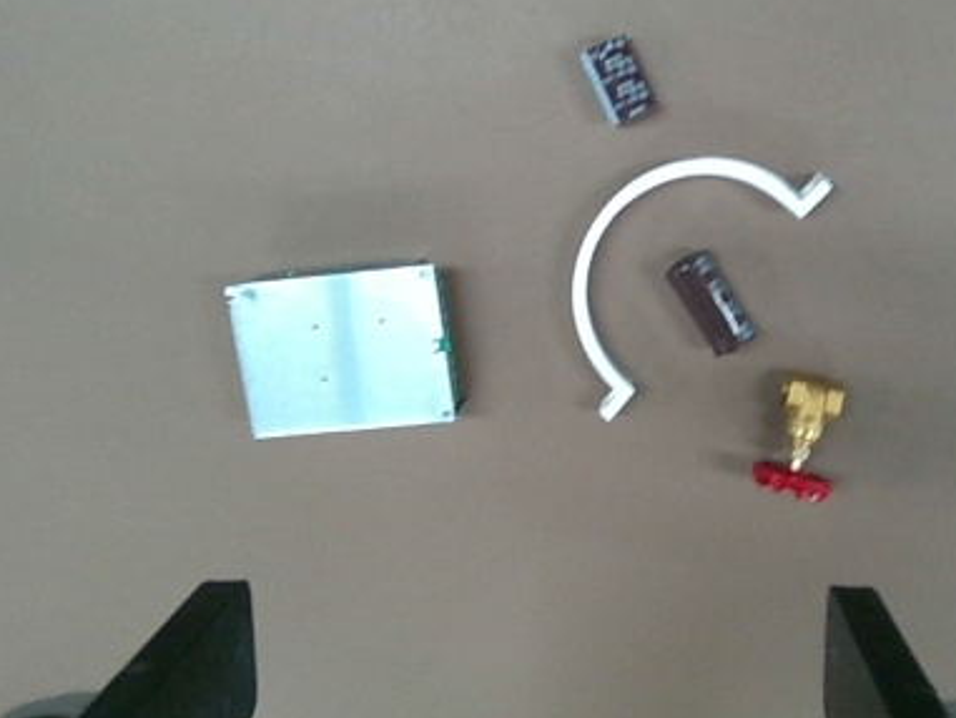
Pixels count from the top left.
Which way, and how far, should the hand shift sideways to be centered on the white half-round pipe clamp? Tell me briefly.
Approximately 12.6 cm right.
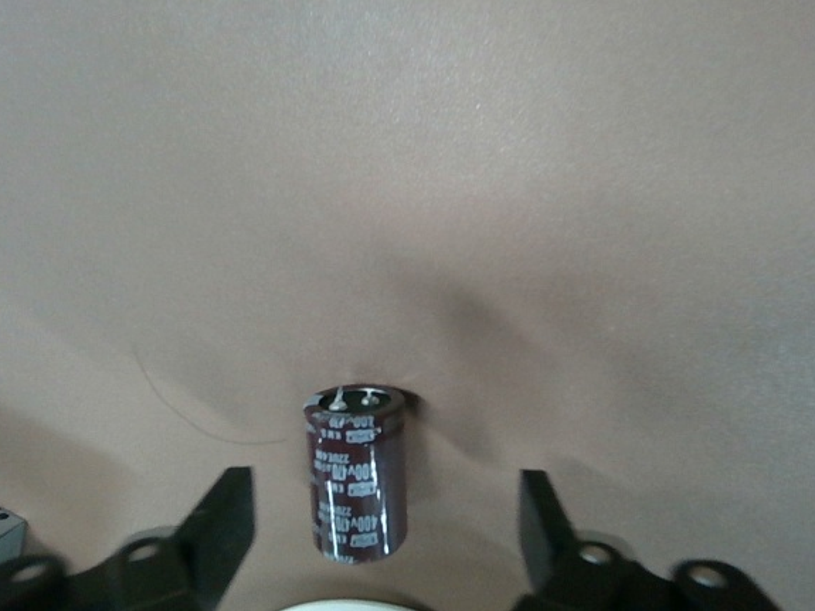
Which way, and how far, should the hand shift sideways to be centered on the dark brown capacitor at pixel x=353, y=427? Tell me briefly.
Approximately 0.8 cm left.
